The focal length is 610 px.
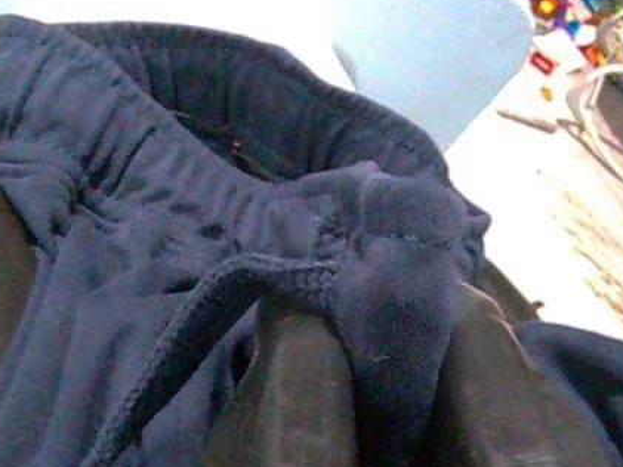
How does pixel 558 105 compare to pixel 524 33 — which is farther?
pixel 558 105

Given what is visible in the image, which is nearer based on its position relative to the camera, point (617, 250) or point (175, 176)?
point (175, 176)

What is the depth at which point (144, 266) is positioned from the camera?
12.8 cm

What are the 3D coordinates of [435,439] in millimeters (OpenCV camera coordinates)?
(14, 23, 64)

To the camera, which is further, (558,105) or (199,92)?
(558,105)

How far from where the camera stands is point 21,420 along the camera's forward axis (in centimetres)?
9.5

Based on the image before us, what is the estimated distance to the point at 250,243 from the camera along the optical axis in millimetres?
131

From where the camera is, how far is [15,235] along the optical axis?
13.3cm

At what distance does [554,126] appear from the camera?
147.7cm

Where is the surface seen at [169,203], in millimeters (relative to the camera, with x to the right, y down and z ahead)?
(-33, -7, 143)

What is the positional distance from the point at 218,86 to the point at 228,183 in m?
0.04

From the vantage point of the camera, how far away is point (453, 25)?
0.921 feet

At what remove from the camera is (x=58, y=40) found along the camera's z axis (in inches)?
5.88

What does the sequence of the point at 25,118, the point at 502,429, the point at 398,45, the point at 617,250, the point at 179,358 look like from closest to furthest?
the point at 502,429, the point at 179,358, the point at 25,118, the point at 398,45, the point at 617,250

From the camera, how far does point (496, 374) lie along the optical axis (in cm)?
6.3

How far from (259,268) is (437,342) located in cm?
2.5

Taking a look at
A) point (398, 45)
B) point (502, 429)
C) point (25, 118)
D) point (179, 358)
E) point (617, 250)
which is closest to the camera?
point (502, 429)

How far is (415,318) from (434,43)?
24.7 centimetres

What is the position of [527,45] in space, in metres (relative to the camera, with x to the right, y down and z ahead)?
(0.106, -0.093, 0.295)

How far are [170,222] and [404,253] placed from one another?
0.273ft

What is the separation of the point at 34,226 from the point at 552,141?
4.855 feet

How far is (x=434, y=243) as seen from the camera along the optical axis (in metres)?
0.07

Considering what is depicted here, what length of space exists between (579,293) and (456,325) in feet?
4.08
